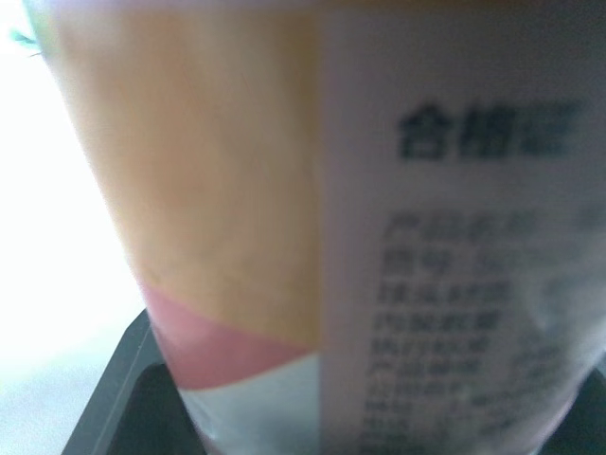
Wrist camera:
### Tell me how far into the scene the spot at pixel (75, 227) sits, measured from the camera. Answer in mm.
165 mm

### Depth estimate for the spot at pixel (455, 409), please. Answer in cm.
6.0 cm

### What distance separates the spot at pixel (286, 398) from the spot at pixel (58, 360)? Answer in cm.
8.5 cm

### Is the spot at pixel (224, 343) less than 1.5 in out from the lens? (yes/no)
no

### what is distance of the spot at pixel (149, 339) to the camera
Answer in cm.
6.9 cm

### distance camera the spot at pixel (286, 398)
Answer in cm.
6.2 cm

